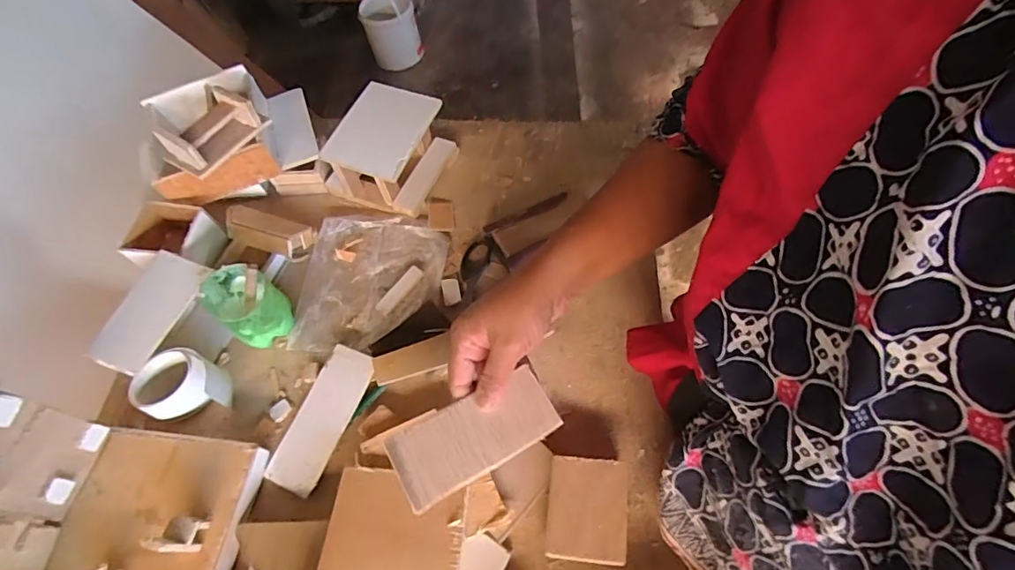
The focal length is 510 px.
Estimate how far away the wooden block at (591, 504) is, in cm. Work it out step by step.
Edge pixels: (587, 458), (587, 563)
Physical size ≈ 8.3 cm
Size in pixels = 563 - 458 = 105 px
Distance from the camera = focal length × physical size / size in pixels = 510 × 8.3 / 105 = 40.3 cm
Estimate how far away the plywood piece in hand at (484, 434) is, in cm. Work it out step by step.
Edge pixels: (399, 480), (545, 392)
Physical size ≈ 13.0 cm
Size in pixels = √((545 - 399)² + (480 - 392)²) = 170 px
Distance from the camera = focal length × physical size / size in pixels = 510 × 13.0 / 170 = 39.0 cm
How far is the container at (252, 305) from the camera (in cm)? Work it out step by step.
Edge pixels: (216, 269), (284, 337)
Physical size ≈ 9.2 cm
Size in pixels = √((284 - 216)² + (337 - 269)²) = 96 px
Distance from the camera = focal length × physical size / size in pixels = 510 × 9.2 / 96 = 48.9 cm
